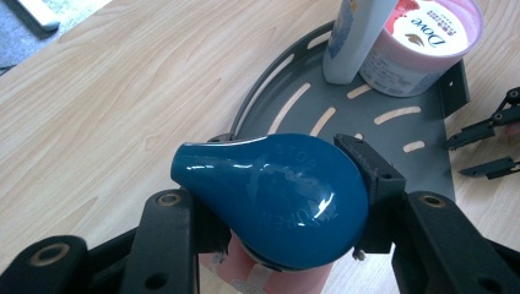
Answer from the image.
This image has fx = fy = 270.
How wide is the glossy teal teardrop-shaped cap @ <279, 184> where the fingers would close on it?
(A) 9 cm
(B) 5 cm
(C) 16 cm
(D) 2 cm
B

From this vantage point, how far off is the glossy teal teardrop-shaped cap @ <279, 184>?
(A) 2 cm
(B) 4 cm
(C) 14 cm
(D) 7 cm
D

